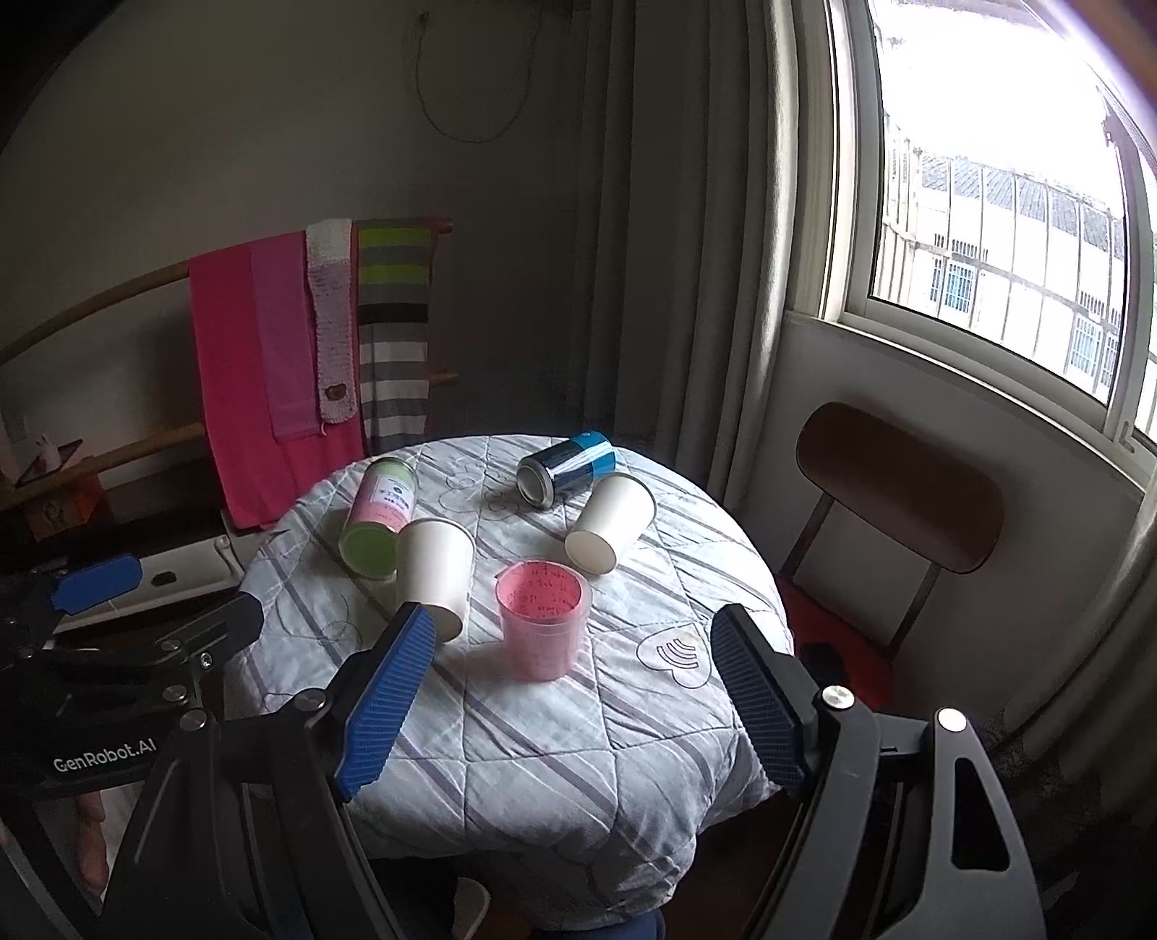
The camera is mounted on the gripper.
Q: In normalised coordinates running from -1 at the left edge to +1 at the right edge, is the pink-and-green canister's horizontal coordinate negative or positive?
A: negative
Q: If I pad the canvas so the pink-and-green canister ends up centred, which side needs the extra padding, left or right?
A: left
